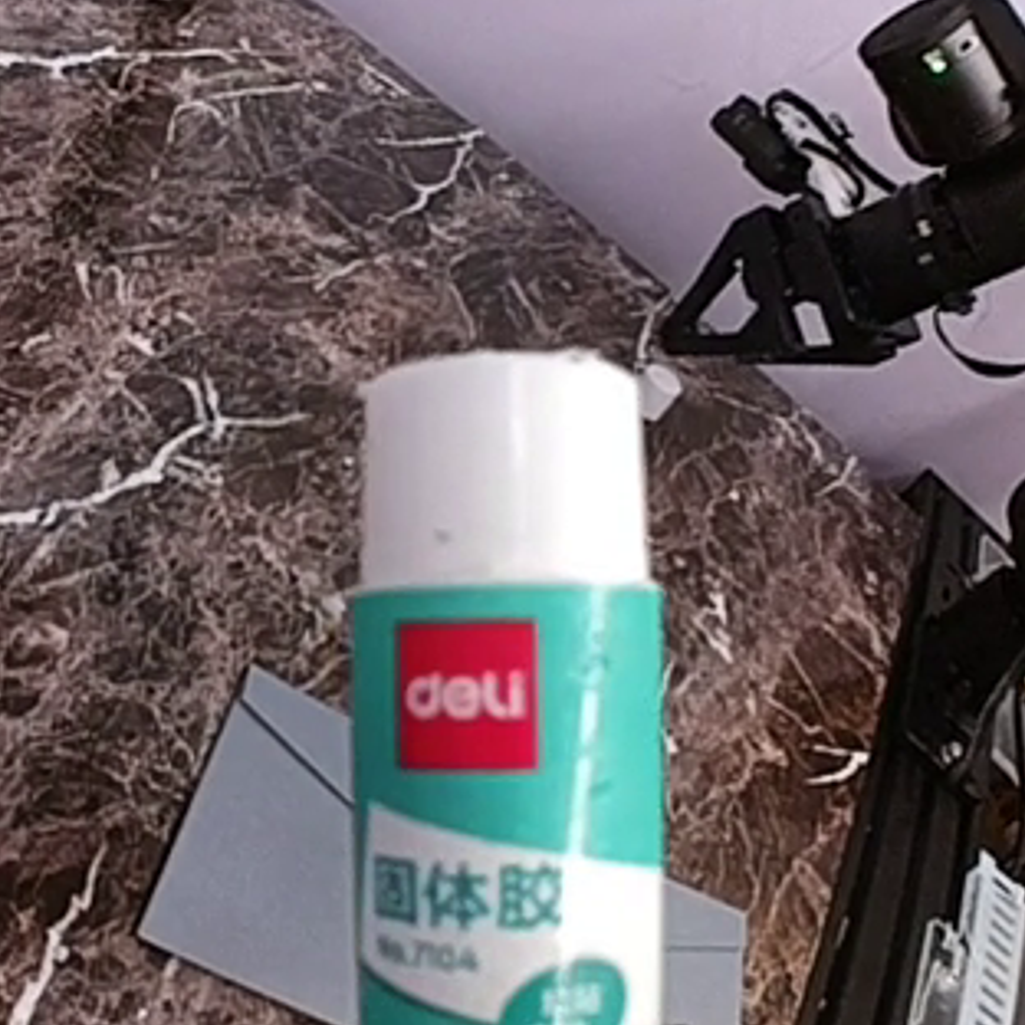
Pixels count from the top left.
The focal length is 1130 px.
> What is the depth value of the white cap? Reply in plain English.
The z-distance from the camera to the white cap is 7.7 centimeters.
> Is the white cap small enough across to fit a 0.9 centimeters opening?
No.
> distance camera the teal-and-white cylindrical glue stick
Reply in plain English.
The teal-and-white cylindrical glue stick sits 7.4 centimeters from the camera.
